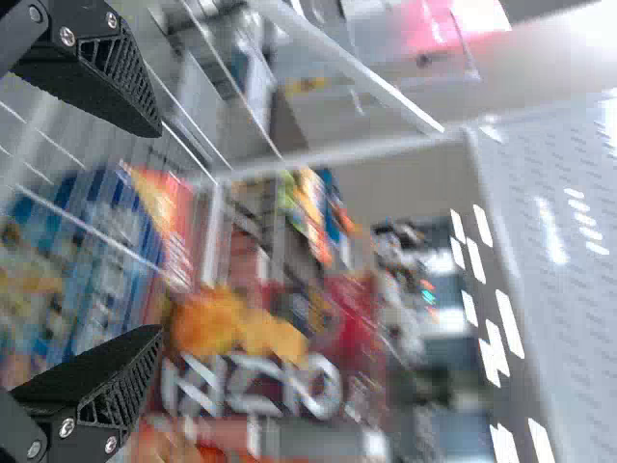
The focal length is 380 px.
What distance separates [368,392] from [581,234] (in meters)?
0.255

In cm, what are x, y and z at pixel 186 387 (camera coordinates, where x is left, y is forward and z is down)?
(10.9, 32.5, 13.6)

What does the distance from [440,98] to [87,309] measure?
200.4 cm

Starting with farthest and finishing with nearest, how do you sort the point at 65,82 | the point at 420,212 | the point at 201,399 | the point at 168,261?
the point at 420,212 > the point at 168,261 > the point at 201,399 > the point at 65,82

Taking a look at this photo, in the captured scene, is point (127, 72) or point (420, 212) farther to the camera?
point (420, 212)

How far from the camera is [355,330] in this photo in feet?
1.224

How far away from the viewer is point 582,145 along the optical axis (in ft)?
1.334

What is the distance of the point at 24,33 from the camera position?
8.5cm

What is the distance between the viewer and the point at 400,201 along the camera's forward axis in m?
2.340

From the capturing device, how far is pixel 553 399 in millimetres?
310

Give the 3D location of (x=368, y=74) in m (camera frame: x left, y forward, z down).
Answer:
(-0.059, 0.400, -0.164)

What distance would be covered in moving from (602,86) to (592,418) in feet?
6.551

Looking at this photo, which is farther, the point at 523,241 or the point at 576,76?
the point at 576,76

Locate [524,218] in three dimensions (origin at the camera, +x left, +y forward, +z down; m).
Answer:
(-0.218, 0.388, -0.011)

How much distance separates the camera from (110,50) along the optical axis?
0.106 meters

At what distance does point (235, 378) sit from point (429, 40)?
2.166m

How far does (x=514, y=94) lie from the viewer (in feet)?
6.143

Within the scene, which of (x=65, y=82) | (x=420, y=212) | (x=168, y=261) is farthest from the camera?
(x=420, y=212)

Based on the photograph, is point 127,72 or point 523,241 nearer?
point 127,72

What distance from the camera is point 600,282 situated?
0.341 metres

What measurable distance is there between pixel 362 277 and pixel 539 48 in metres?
1.999

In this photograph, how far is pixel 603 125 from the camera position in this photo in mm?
411

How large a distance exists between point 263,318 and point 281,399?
7.2 cm
